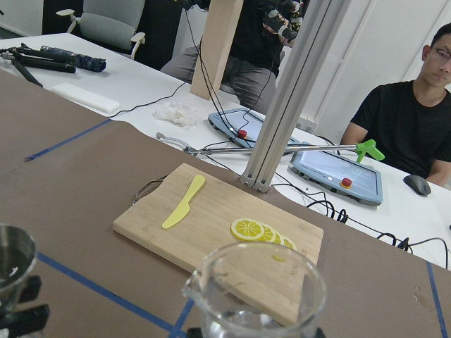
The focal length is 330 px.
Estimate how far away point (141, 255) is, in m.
0.508
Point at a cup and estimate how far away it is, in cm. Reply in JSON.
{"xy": [252, 289], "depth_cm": 18.3}
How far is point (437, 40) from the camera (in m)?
1.329
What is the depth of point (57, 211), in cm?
53.4
